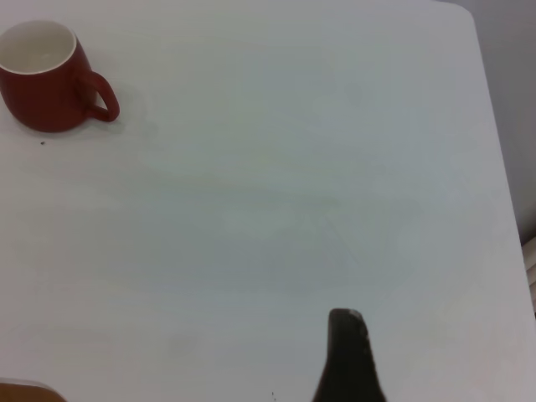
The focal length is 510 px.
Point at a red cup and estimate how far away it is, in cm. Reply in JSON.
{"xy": [48, 84], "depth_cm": 48.1}
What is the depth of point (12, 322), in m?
0.44
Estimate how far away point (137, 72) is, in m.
0.59
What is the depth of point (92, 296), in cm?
45.9
